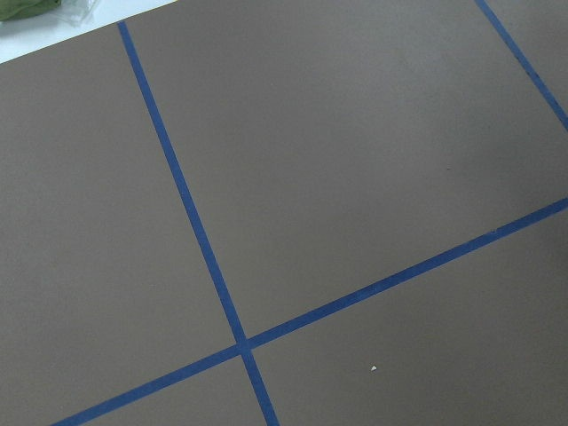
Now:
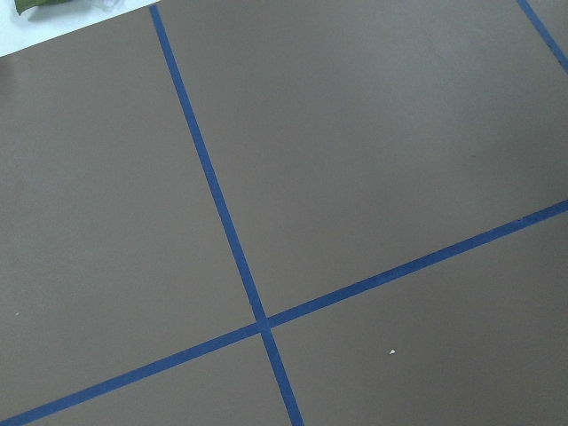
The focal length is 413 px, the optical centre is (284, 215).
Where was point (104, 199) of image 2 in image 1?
[76, 222]
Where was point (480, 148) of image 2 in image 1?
[454, 161]
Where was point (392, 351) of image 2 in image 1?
[374, 368]
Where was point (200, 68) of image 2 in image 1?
[172, 85]
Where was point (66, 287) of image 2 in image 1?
[38, 316]
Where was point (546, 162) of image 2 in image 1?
[517, 173]
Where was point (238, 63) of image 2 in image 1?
[211, 79]
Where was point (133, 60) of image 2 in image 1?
[103, 78]
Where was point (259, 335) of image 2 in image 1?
[240, 357]
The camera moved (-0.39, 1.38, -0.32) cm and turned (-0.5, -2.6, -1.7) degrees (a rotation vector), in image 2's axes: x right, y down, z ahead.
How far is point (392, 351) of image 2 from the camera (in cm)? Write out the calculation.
Same point in image 1: (374, 368)
Lens distortion: small
Corrected for the turn = (374, 368) rotated by (0.5, 2.6, 1.7) degrees = (389, 368)
Parallax in y = 368 − 351 = 17 px
Pixels from centre = 368 − 215 = 153 px
Depth = (focal length × move down − pixels from centre × move ahead) ÷ parallax = (413 × 1.38 − 153 × (-0.32)) ÷ 17 = (569.94 − (-48.96)) ÷ 17 = 618.9 ÷ 17 = 36.4 cm
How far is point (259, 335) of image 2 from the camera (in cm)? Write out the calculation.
Same point in image 1: (240, 357)
Lens distortion: small
Corrected for the turn = (240, 357) rotated by (0.5, 2.6, 1.7) degrees = (255, 351)
Parallax in y = 351 − 335 = 16 px
Pixels from centre = 351 − 215 = 136 px
Depth = (focal length × move down − pixels from centre × move ahead) ÷ parallax = (413 × 1.38 − 136 × (-0.32)) ÷ 16 = (569.94 − (-43.52)) ÷ 16 = 613.46 ÷ 16 = 38.3 cm
